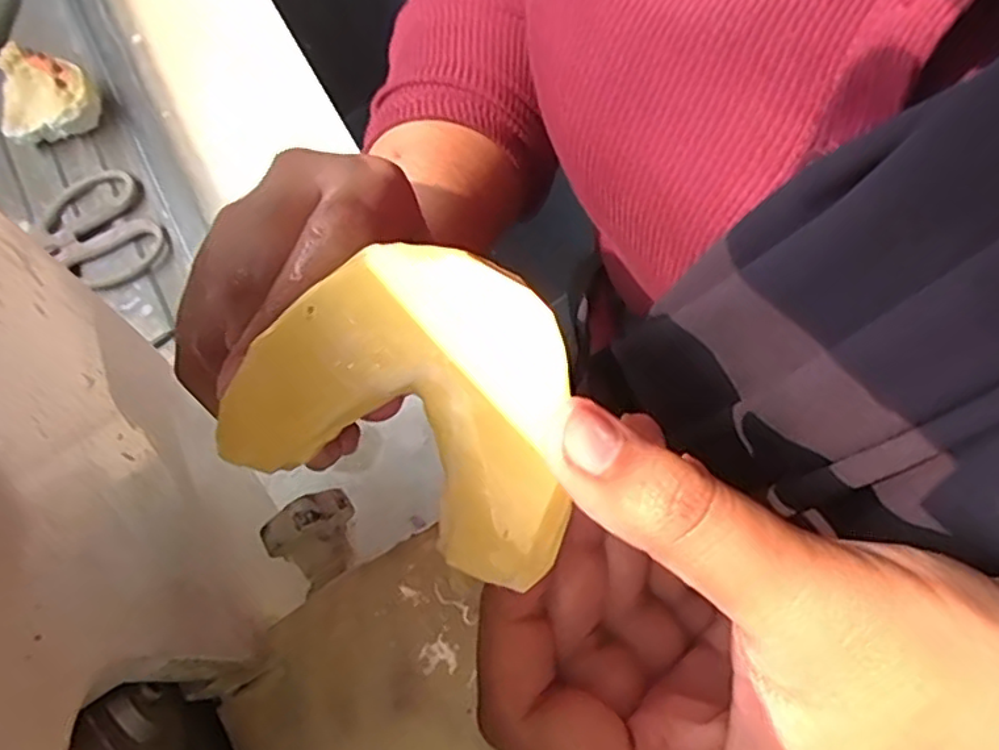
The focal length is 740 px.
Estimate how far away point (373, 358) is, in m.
0.14
